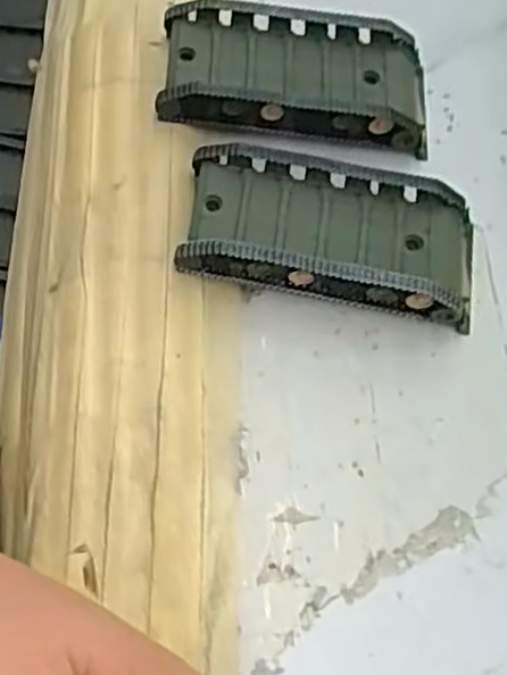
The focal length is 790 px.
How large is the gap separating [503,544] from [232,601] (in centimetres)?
8.3

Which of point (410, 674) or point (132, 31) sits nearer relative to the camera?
point (410, 674)

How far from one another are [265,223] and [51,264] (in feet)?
0.235

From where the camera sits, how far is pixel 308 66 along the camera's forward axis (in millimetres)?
293

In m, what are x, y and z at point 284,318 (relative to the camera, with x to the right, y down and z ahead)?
(0.009, -0.005, 0.268)

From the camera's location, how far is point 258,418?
0.251 metres

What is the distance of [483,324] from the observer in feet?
0.916

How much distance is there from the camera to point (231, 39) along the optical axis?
0.957 ft

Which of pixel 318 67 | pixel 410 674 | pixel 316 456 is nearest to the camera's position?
pixel 410 674

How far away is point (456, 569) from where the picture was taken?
24.2cm

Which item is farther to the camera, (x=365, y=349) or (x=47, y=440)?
(x=365, y=349)

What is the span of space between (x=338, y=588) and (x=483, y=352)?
0.307 feet

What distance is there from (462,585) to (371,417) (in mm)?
56

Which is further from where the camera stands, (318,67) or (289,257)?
(318,67)

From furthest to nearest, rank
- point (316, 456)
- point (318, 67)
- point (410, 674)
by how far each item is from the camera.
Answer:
point (318, 67), point (316, 456), point (410, 674)

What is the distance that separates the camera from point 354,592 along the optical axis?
0.768ft

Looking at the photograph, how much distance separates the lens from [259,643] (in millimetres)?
223

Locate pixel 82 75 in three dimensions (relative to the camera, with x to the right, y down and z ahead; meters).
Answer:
(-0.064, -0.096, 0.291)

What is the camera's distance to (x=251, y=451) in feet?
0.810

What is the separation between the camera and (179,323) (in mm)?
252

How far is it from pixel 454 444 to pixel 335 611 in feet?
0.215

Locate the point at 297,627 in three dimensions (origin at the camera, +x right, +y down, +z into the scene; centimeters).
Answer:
(1.2, 8.3, 22.7)
